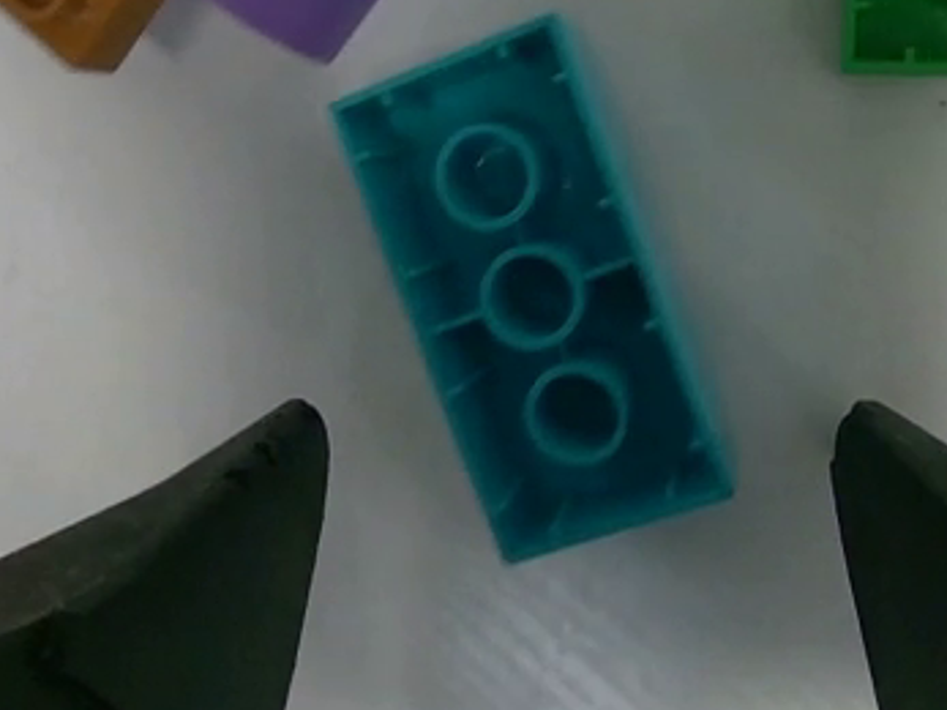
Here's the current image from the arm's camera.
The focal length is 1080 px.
Q: Going straight, would the gripper come within 10 millimetres of the upturned teal brick at (533, 282)?
A: No B: Yes
A: A
Q: After the gripper moves 19 millimetres in its pointing direction, are the fingertips short of the point level with the upturned teal brick at (533, 282)?
A: Yes B: No
A: B
